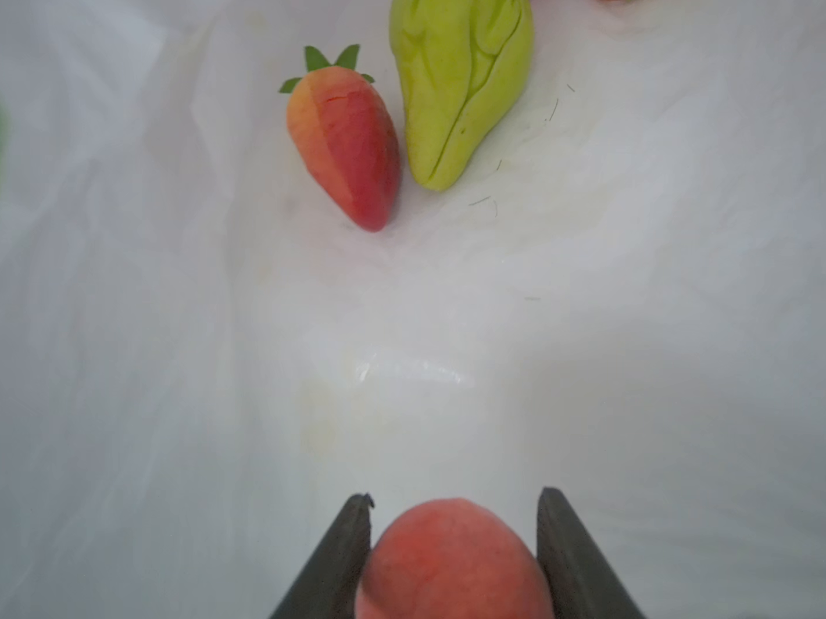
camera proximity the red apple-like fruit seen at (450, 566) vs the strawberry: red apple-like fruit
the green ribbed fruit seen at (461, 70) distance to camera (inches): 6.6
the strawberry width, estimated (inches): 1.8
